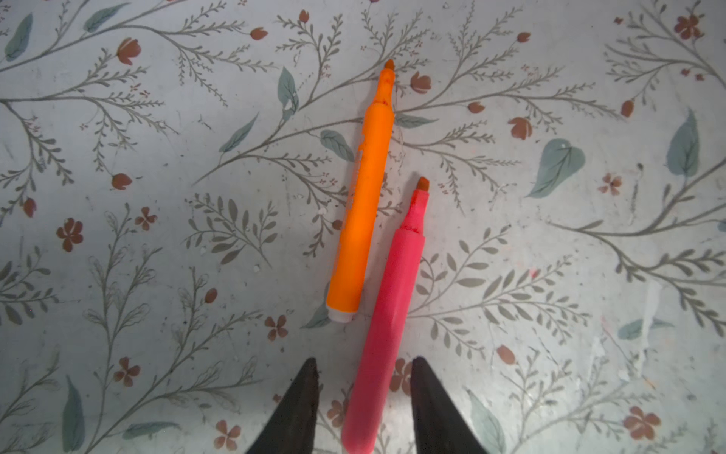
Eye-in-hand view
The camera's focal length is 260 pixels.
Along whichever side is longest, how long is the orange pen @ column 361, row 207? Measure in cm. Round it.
12 cm.
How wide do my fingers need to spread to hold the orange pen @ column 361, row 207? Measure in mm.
Looks like 14 mm.
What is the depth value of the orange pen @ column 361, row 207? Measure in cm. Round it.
About 12 cm from the camera.
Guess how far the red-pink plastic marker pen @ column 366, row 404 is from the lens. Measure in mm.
113 mm from the camera.
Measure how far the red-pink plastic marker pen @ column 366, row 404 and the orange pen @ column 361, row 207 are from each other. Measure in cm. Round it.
roughly 8 cm
